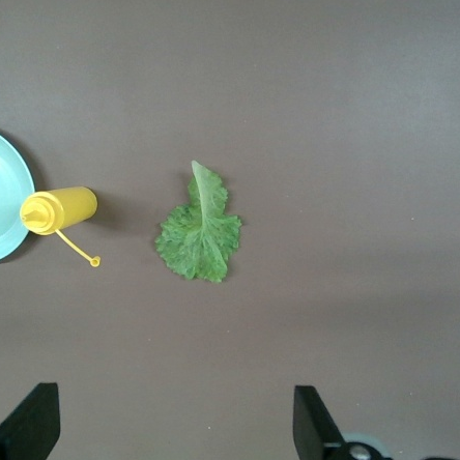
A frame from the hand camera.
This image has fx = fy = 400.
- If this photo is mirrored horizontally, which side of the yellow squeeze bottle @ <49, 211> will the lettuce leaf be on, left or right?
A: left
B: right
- A
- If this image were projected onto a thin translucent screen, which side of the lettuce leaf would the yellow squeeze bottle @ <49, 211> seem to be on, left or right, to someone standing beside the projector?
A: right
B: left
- B
